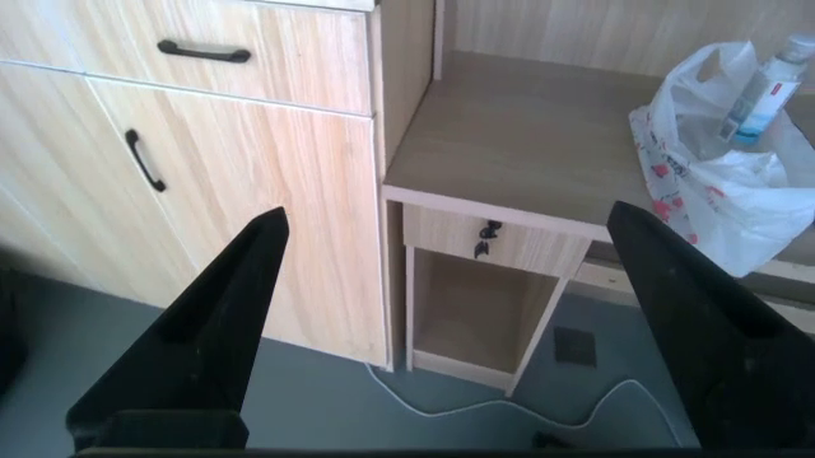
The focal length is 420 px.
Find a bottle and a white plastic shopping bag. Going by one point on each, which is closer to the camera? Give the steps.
Bottle: pixel (777, 78), depth ≈ 53.6 cm
White plastic shopping bag: pixel (734, 196), depth ≈ 46.6 cm
Comparison: 46.6 < 53.6
Answer: white plastic shopping bag
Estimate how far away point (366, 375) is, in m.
1.10
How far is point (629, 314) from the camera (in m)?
1.18
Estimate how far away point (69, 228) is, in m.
0.95
